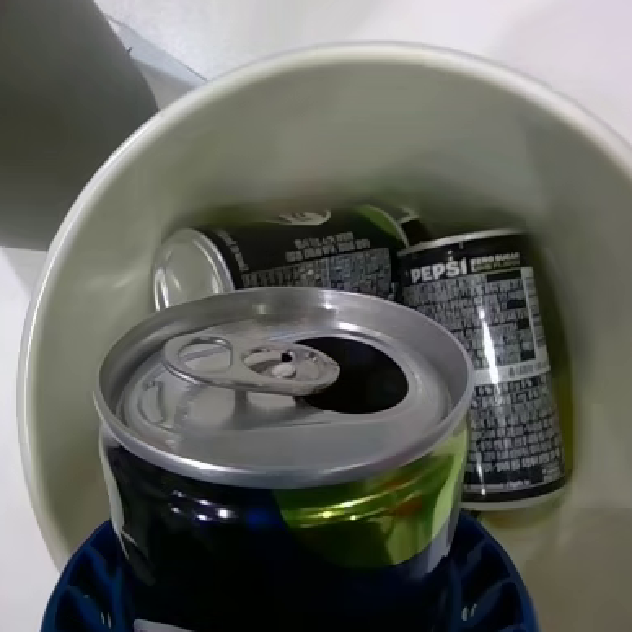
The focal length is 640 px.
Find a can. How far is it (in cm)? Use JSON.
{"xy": [491, 294], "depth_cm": 24.2}
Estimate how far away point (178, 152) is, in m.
0.217
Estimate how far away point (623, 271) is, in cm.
20.7
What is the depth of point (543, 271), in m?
0.253
